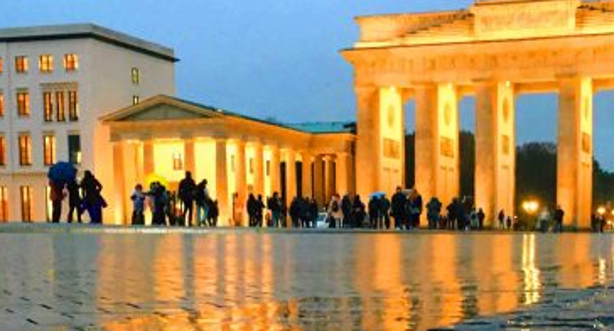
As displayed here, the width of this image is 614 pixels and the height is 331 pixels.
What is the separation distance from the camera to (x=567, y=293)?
210 inches

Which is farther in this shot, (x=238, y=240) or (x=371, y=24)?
(x=371, y=24)

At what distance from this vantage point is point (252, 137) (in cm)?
5953

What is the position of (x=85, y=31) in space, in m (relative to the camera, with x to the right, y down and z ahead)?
(-14.91, -9.05, 63.66)

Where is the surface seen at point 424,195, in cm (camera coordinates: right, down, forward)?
(714, 179, 5399)

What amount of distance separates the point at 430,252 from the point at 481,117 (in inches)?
1561

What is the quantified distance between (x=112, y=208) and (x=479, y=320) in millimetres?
59601

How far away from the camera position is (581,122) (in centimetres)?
5108

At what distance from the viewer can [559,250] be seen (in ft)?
48.2

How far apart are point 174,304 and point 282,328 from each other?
4.77 ft

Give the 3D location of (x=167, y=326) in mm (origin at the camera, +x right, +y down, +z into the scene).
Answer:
(-618, 725, 4077)

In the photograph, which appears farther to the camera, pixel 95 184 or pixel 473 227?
pixel 473 227

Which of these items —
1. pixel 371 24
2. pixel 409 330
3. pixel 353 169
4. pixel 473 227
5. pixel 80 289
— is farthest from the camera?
pixel 353 169

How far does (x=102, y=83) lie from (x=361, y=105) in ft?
66.2

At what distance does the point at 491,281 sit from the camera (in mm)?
6960

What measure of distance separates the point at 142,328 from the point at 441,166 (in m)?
52.0

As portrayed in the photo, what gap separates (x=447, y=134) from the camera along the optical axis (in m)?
56.8

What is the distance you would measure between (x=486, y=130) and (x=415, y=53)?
6.38m

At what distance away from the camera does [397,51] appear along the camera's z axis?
177 feet

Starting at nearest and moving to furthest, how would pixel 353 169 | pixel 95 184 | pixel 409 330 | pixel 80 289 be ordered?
1. pixel 409 330
2. pixel 80 289
3. pixel 95 184
4. pixel 353 169

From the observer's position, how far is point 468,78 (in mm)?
52690

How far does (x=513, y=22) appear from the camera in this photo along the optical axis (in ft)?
169

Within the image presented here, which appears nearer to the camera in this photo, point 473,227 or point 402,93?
point 473,227
